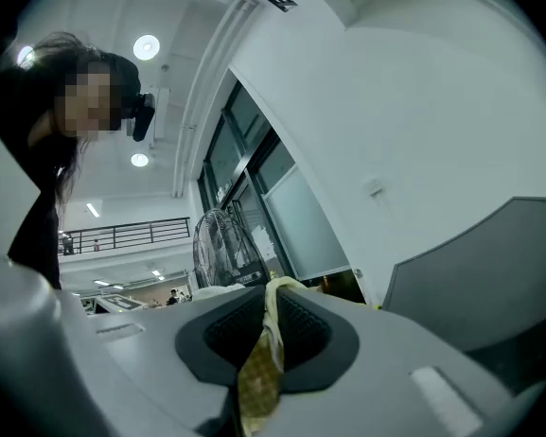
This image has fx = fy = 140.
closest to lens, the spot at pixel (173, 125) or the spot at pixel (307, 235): the spot at pixel (307, 235)
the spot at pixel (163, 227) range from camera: 391 cm
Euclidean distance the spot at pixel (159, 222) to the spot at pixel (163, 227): 21 cm
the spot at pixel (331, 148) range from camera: 89 cm
